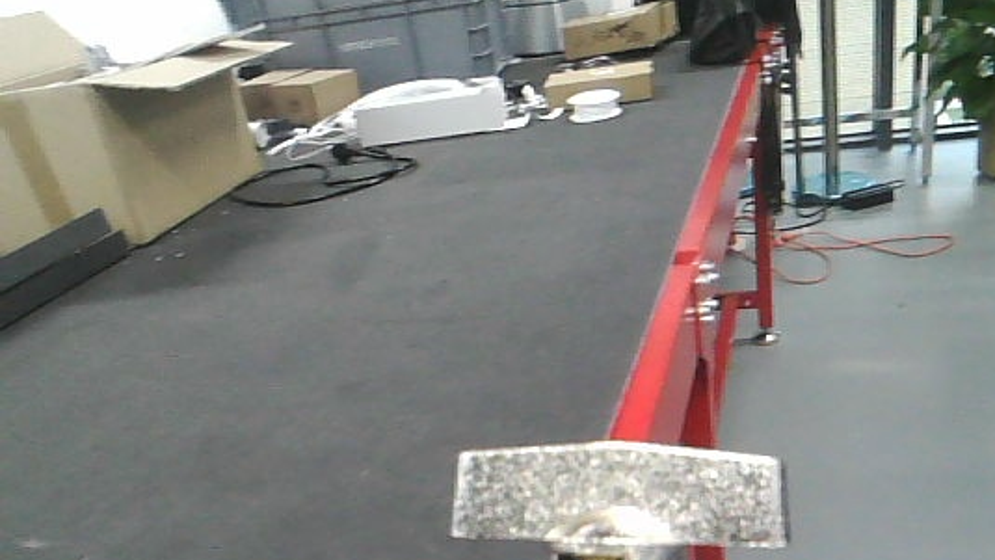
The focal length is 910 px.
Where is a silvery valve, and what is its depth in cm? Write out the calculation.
Pixel: (618, 508)
Edges: (452, 518), (785, 518)
Size in pixels = 785 - 452 = 333 px
True size ~ 7.1 cm
Distance = focal length * true size / size in pixels = 910 * 7.1 / 333 = 19.4 cm
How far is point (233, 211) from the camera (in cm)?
167.1
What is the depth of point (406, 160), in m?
1.794
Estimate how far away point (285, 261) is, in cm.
134.7
